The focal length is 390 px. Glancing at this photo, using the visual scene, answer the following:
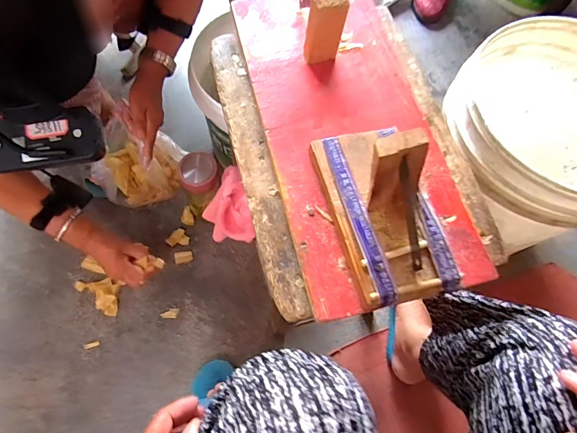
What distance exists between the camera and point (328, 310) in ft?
1.107

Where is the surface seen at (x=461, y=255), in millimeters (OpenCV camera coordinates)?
(155, 35, 365)

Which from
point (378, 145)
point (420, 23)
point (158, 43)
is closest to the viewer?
point (378, 145)

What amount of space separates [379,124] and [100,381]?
64.8cm

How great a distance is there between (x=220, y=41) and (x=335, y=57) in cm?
13.5

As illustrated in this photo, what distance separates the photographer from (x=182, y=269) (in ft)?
2.567

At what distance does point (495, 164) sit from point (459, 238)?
0.217 m

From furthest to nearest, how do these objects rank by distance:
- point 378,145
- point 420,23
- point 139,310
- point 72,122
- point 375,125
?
point 420,23 > point 139,310 > point 375,125 > point 72,122 > point 378,145

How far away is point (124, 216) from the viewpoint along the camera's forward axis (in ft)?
2.623

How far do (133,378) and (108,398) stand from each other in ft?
0.169

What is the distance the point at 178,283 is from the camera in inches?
30.43

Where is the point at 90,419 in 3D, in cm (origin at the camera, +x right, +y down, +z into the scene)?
(-34.2, 35.1, 66.8)

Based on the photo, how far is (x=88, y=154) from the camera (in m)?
0.347

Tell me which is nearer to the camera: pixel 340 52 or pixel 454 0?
pixel 340 52

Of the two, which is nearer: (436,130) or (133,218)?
(436,130)

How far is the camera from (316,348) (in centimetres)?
75.7

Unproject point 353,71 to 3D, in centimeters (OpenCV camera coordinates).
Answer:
(7.2, -16.1, 43.7)

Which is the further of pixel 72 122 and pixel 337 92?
pixel 337 92

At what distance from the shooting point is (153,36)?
0.618 m

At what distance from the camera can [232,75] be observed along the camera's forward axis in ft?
1.423

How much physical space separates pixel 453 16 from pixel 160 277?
1.014 m

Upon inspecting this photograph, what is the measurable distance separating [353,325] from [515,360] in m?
0.450

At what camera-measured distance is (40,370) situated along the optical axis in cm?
68.3
